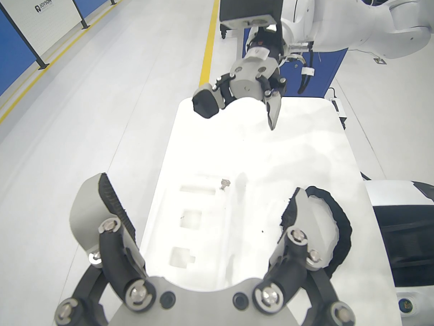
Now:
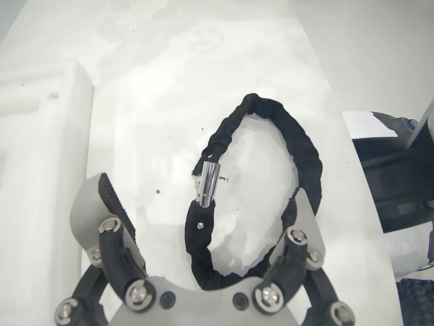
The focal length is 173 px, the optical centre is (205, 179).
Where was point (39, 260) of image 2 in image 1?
[220, 254]
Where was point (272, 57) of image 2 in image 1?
[324, 159]
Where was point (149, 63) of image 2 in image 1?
[254, 161]
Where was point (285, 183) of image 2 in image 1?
[331, 236]
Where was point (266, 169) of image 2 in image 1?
[320, 227]
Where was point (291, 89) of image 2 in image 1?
[336, 180]
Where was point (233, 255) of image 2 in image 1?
hidden
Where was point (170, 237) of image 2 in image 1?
[270, 255]
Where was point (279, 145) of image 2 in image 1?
[328, 214]
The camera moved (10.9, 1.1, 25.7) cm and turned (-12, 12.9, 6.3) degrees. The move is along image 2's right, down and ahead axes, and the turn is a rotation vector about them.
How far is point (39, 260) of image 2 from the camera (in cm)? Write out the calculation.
In image 1: (220, 254)
Lens distortion: too large to triangulate
Estimated depth ≈ 14.4 cm
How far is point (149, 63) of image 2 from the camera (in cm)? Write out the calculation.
In image 1: (254, 161)
Lens distortion: small
With the camera's turn undone = (254, 161) rotated by (12, -12.9, -6.3) degrees = (211, 121)
Disparity in x = 211 - 149 = 62 px
Pixels from centre = 211 - 205 = 6 px
Depth = (focal length · move right - pixels from centre · move ahead) / disparity = (173 · 10.9 - 6 · 25.7) / 62 = (1885.7 - 154.2) / 62 = 1731.5 / 62 = 27.9 cm
